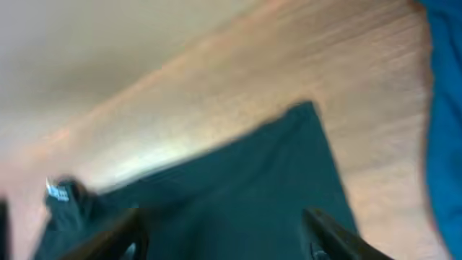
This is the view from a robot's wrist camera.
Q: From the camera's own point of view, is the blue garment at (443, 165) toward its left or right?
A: right
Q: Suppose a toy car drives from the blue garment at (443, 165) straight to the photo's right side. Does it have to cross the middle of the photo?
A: no
